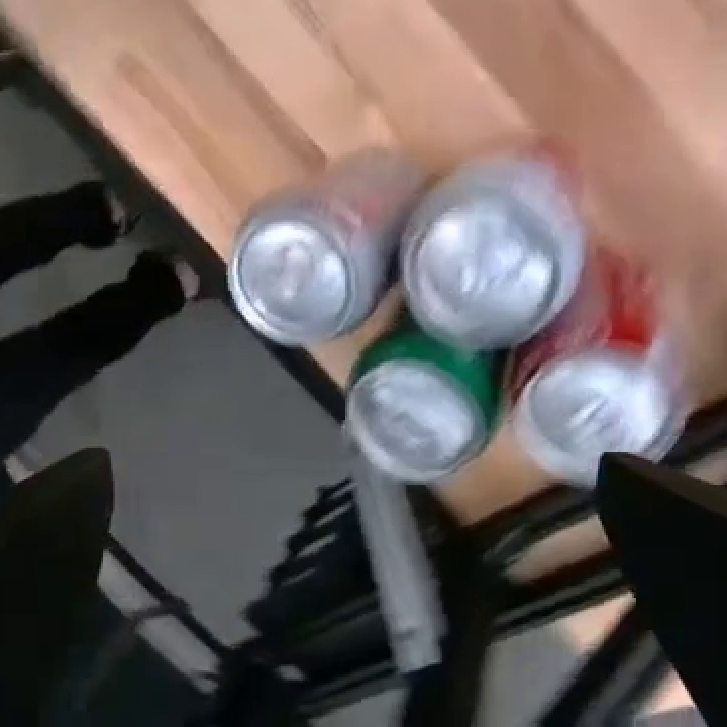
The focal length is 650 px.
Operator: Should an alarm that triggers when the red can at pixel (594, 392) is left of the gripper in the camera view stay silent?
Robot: yes
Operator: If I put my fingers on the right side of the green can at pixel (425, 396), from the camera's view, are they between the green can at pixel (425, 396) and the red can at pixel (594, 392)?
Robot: yes
